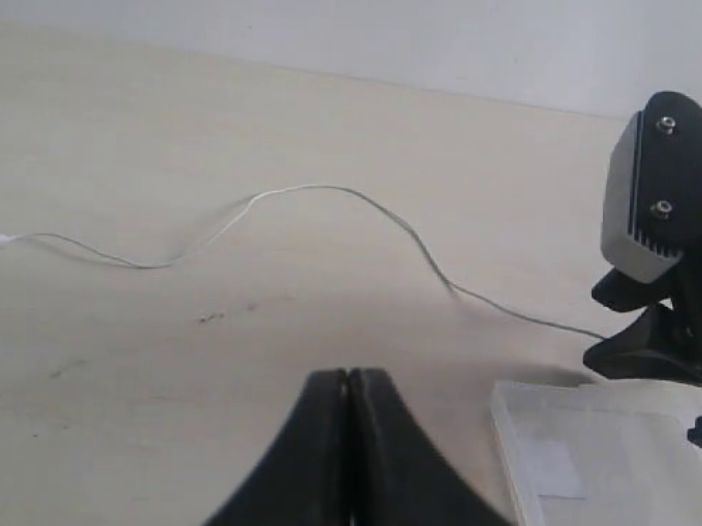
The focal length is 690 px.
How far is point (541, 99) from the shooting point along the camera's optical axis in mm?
687

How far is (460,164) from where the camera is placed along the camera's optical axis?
57.5 centimetres

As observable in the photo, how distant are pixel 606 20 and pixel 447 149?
19.8 cm

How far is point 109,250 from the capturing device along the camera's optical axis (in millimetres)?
406

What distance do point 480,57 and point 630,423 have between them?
0.396m

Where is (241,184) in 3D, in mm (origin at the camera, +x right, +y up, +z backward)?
(-78, 56, -489)

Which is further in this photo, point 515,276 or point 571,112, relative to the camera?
point 571,112

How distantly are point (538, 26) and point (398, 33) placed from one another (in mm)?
128

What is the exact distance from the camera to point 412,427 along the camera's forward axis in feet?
0.313

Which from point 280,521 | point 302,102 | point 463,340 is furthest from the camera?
point 302,102

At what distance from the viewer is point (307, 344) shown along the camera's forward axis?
14.83 inches

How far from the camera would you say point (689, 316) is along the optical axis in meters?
0.285

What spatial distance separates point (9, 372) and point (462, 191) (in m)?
0.342

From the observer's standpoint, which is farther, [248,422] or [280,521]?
[248,422]

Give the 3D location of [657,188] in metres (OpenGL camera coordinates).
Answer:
(0.111, 0.027, -0.256)

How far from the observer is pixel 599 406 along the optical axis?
0.383 m

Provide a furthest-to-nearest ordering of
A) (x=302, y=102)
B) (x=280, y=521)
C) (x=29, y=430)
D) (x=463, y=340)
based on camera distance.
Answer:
(x=302, y=102)
(x=463, y=340)
(x=29, y=430)
(x=280, y=521)

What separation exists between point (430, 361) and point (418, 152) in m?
0.243

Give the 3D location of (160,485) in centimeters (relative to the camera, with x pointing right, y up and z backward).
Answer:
(-8.0, -9.3, -29.5)

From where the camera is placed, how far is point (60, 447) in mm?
300

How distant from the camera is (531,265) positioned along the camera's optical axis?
1.564ft

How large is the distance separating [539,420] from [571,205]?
9.37 inches

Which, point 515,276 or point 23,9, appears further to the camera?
point 23,9
